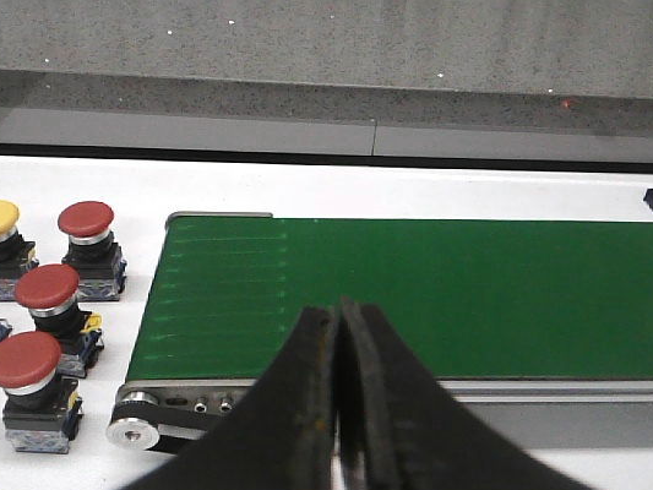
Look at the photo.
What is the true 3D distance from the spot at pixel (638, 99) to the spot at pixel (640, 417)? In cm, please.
The real-world distance between the spot at pixel (638, 99) and the spot at pixel (640, 417) is approximately 33.0 centimetres.
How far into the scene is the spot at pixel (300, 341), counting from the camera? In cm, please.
From where the picture was taken, the spot at pixel (300, 341) is about 10.2 centimetres away.
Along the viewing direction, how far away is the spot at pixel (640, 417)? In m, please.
The depth of the spot at pixel (640, 417) is 0.422 metres.
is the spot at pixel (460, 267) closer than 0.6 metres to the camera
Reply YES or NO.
YES
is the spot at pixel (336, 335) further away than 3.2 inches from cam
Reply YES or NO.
YES
